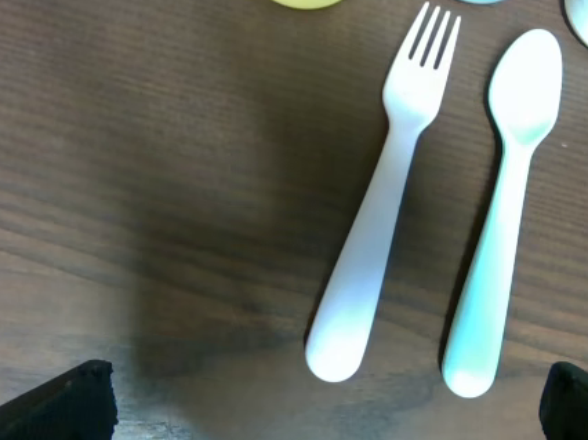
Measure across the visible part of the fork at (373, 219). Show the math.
Actual span ≈ 16.7 cm
Endpoints: (324, 380), (438, 10)
Apparent span = √((438 - 324)² + (380 - 10)²) = 387 px
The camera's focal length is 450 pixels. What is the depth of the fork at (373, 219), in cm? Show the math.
Distance = focal length · actual span / apparent span = 450 · 16.7 / 387 = 19.4 cm
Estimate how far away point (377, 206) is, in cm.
17.8
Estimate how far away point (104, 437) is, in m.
0.094
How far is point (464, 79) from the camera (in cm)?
20.1
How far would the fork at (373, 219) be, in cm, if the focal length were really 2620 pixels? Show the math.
Distance = focal length · actual span / apparent span = 2620 · 16.7 / 387 = 113.1 cm
